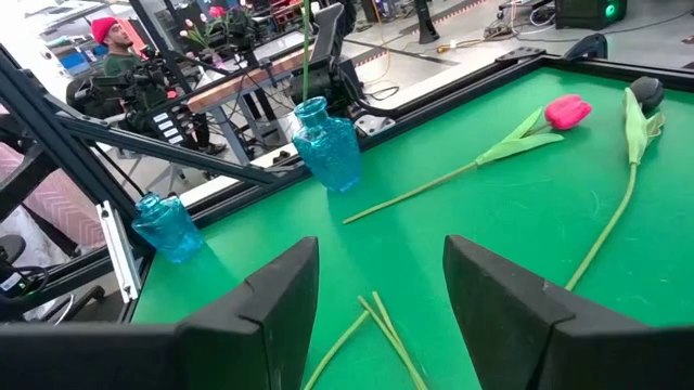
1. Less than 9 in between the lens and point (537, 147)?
no
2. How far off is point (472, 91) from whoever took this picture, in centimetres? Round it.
59 cm
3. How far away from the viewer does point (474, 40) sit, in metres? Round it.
3.55 m
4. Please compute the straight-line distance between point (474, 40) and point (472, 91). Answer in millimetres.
3428 mm
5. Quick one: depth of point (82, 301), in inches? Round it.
83 in
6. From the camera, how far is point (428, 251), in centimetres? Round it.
35 cm
